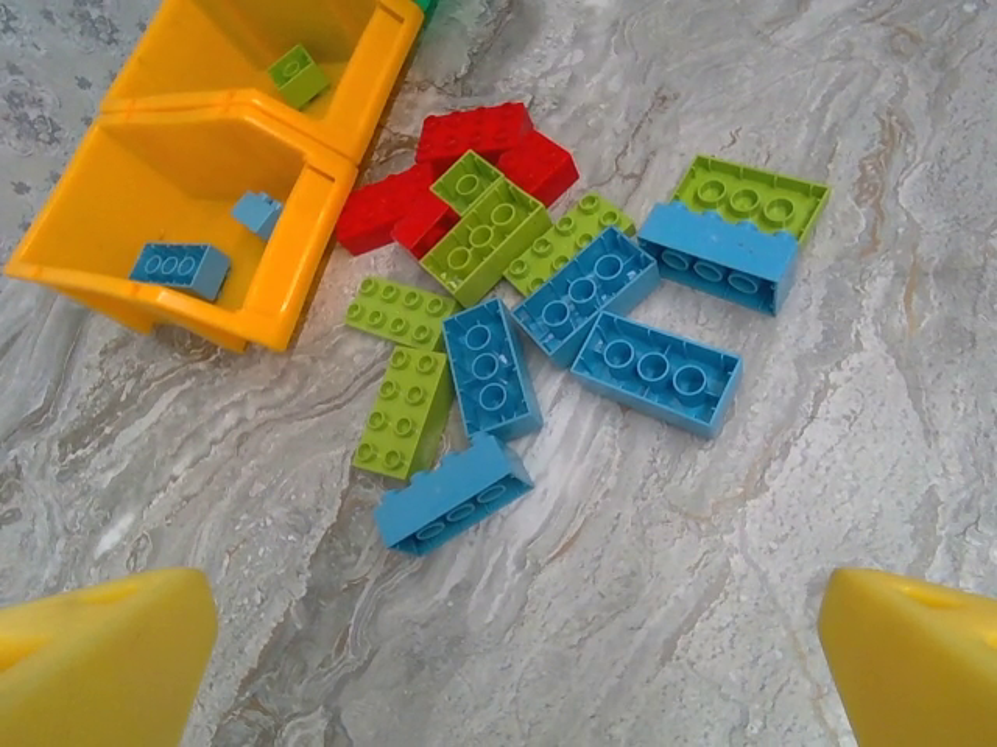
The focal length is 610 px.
the smaller blue lego near x=195, y=268 or the blue brick near x=611, y=276 nearest fingertips: the blue brick
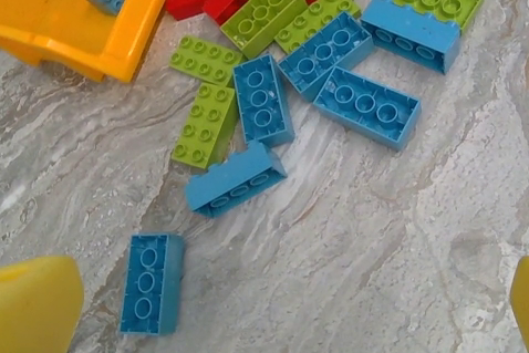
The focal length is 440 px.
the smaller blue lego near x=255, y=169 or the blue brick near x=152, y=293 nearest fingertips: the smaller blue lego
